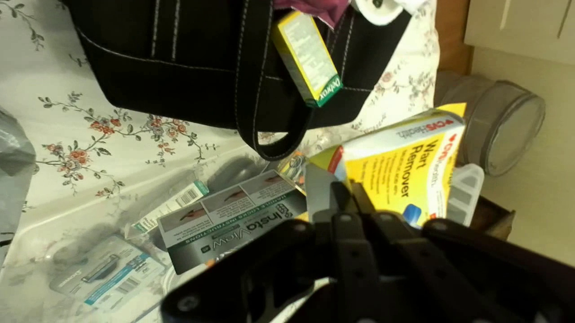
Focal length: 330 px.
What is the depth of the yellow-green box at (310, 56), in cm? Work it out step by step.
Actual size: about 4.9 cm
Endpoints: (286, 69), (327, 49)
Size in the image = sqrt((327 - 286)^2 + (69 - 49)^2) = 46 px
Distance = focal length * actual size / size in the image = 330 * 4.9 / 46 = 35.2 cm
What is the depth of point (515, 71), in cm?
192.8
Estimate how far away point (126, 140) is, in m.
0.407
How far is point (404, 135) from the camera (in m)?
0.182
